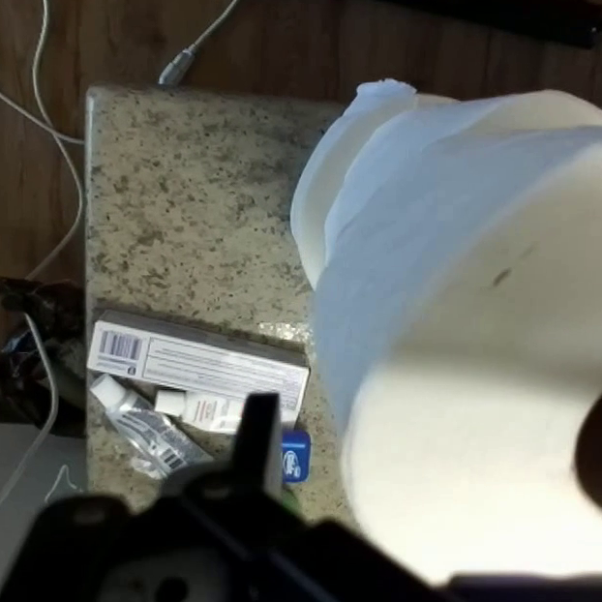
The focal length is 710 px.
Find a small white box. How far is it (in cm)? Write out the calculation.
Position in the image: (159, 352)
Edges: (93, 333), (304, 391)
Apparent span = √((304 - 93)² + (391 - 333)²) = 219 px
Real span ≈ 14.2 cm
Depth = focal length × real span / apparent span = 710 × 14.2 / 219 = 46.0 cm
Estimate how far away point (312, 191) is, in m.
0.364
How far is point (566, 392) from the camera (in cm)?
15.2
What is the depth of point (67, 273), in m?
1.292
